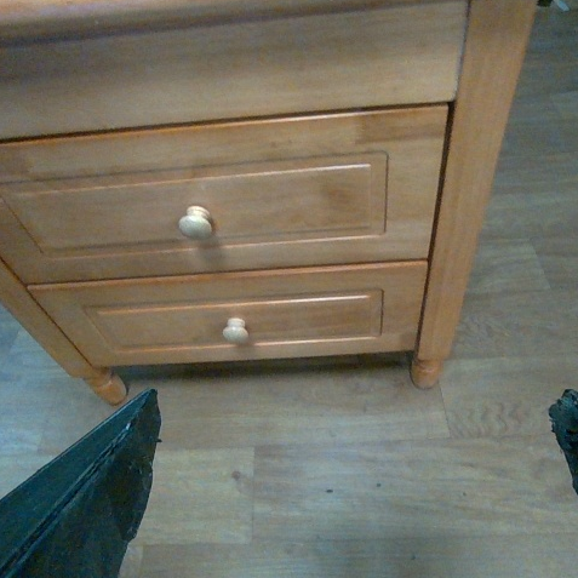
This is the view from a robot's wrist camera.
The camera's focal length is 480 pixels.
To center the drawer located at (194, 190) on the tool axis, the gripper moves 3.7 in to the left and 1.7 in down.
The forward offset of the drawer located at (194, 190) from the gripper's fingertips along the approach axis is 10.7 in.
